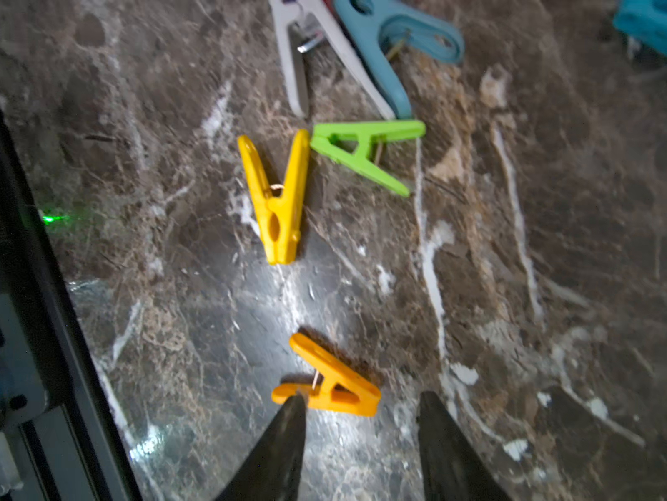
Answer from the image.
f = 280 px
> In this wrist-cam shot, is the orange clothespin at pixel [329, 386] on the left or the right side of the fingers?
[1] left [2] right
1
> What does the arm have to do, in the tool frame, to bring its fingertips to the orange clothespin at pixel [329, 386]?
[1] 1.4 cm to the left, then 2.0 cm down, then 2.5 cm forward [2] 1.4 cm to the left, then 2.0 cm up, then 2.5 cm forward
1
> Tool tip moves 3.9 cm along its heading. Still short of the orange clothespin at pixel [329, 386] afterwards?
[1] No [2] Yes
1
